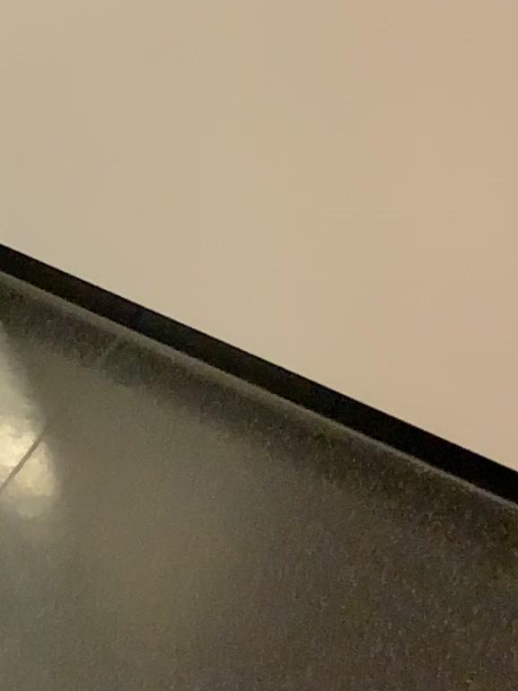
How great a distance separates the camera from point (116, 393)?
1.48 meters

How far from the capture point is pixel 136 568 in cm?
137

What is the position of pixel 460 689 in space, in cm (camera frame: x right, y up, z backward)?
(17, -29, -127)

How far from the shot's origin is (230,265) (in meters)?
1.30

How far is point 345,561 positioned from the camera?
1353 mm

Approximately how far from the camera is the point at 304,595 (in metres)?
1.34

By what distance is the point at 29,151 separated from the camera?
4.37 ft

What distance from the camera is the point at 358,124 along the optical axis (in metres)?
1.05

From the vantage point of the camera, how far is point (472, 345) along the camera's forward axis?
1187 millimetres

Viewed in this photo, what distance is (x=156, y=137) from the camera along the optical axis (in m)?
1.20
